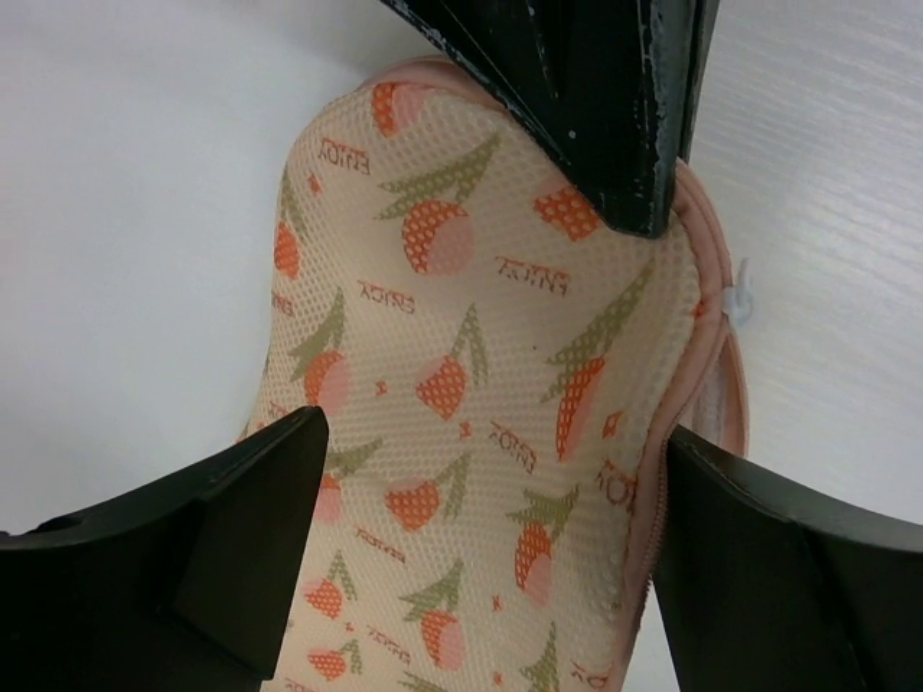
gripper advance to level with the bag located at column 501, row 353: 1.8 cm
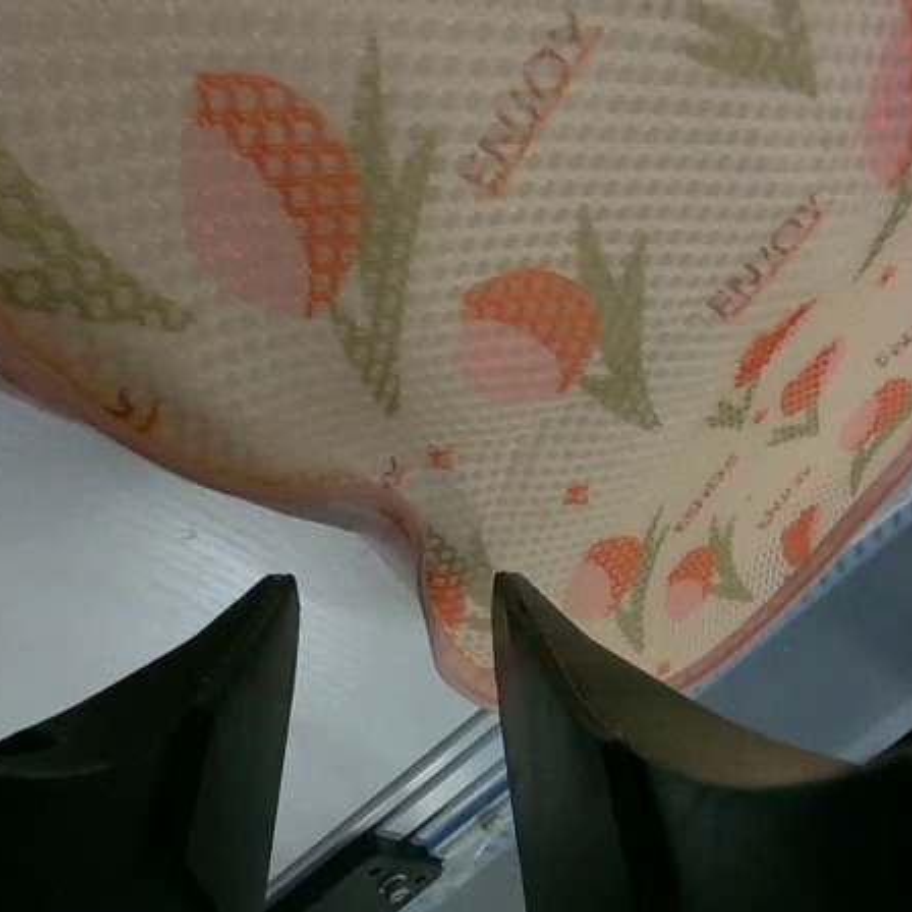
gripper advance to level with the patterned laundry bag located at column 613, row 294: 1.8 cm
